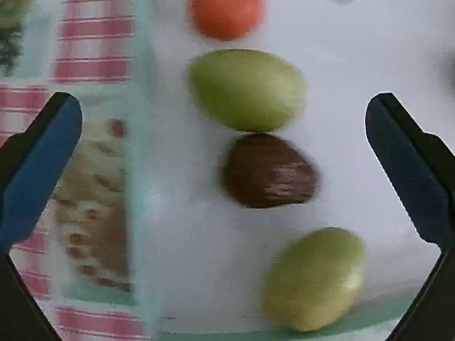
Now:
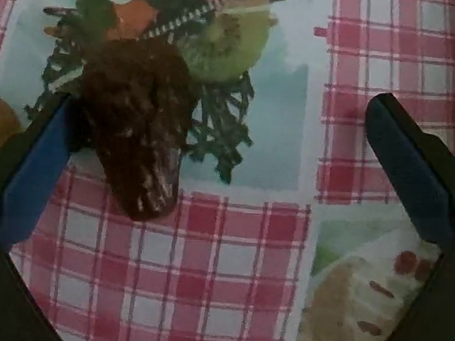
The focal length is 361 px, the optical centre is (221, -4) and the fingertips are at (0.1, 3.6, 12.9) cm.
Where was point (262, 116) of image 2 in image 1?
[27, 41]
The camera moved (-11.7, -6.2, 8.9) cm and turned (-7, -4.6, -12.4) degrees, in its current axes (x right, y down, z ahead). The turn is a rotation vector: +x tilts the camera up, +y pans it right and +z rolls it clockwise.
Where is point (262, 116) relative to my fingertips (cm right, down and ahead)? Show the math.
In image 1: (27, 41)
Lens distortion: too large to triangulate
Depth ≈ 11.6 cm
Right of the camera ≈ 1.4 cm
Down from the camera ≈ 4.1 cm
From the fingertips = (right, down, depth) - fingertips = (1.4, 4.1, 11.6) - (0.1, 3.6, 12.9) = (1.3, 0.5, -1.3) cm
Is that point where the fingertips would close? yes
